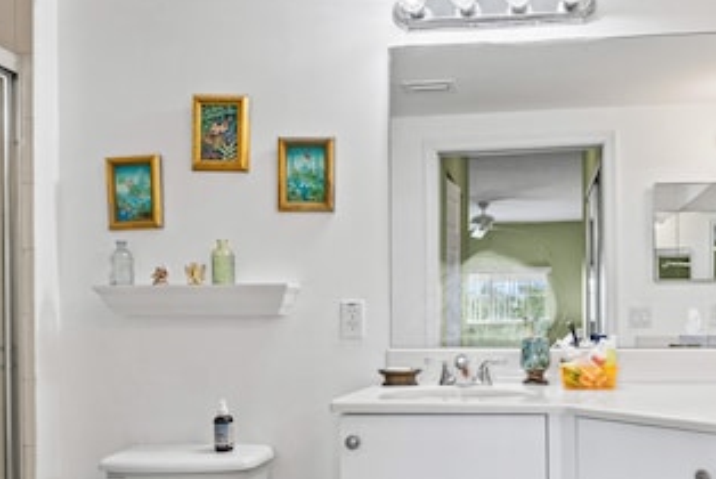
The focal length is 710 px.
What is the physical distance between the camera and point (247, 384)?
210cm

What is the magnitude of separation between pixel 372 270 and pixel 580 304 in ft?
1.95

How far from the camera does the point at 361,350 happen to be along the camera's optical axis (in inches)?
79.5

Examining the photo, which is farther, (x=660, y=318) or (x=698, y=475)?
(x=660, y=318)

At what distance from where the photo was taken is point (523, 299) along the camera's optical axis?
6.36 ft

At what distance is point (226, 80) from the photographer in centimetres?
221

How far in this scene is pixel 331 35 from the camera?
2145 mm

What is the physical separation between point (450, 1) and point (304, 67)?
0.46 metres

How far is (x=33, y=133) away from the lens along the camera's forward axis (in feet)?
7.44

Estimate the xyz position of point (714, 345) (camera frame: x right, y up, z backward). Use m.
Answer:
(0.97, -0.28, -1.77)

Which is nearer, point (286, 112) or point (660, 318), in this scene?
point (660, 318)

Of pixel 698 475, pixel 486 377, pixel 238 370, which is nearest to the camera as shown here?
pixel 698 475

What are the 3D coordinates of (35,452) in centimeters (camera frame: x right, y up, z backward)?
(-91, -62, -216)

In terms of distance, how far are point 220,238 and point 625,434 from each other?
1.33 metres

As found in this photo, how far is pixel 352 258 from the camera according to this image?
81.2 inches

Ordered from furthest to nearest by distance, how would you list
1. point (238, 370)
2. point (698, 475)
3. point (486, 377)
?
point (238, 370), point (486, 377), point (698, 475)

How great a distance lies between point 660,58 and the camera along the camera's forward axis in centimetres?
189

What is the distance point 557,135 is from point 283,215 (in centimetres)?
81

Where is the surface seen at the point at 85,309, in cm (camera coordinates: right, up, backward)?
(-79, -22, -225)

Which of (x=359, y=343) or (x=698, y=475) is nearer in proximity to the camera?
(x=698, y=475)

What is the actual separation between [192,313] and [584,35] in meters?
1.37

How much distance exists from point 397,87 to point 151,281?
0.90 m

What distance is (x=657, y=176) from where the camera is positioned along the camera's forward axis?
1.86 metres
